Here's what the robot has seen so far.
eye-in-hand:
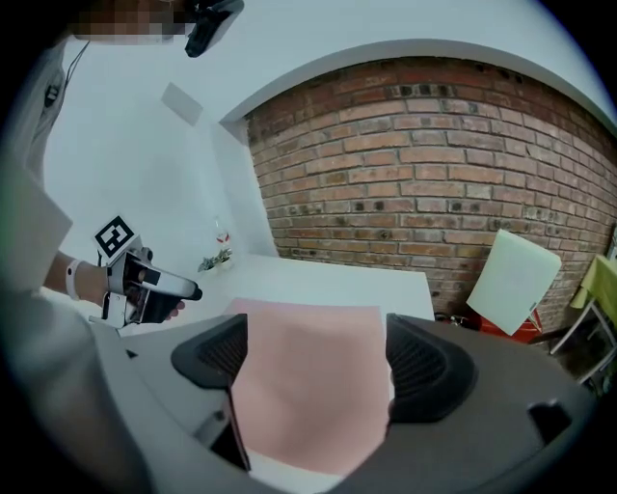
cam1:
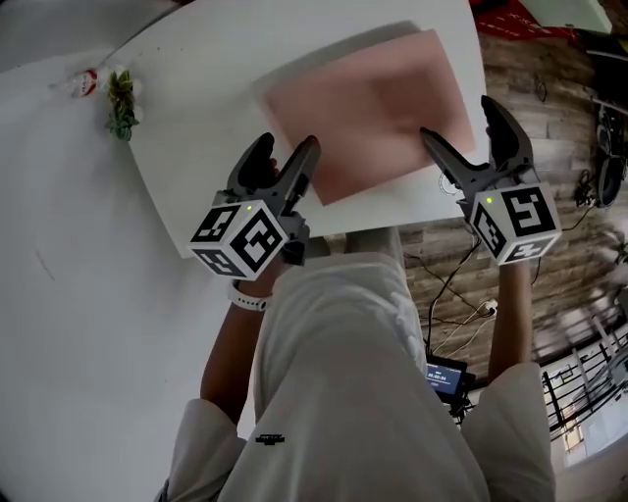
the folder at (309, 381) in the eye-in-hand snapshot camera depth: 16.3 cm.
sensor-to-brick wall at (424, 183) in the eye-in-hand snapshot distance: 41.5 cm.
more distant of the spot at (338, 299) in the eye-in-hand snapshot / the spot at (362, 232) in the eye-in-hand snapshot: The spot at (362, 232) in the eye-in-hand snapshot.
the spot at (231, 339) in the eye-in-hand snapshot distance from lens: 6.4 cm.
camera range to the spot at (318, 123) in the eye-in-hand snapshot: 47.6 cm.
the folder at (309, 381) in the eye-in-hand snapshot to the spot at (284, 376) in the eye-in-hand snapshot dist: 3.8 cm.
